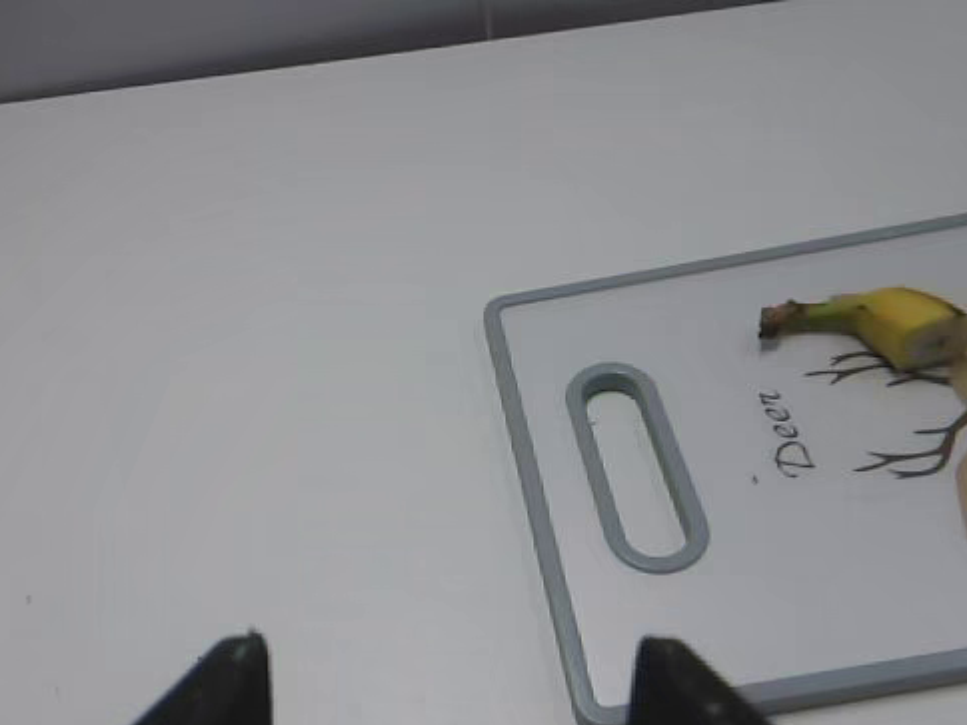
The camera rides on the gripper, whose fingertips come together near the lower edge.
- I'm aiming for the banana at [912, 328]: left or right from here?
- Right.
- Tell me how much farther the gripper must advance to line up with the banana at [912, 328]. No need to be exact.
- 12 in.
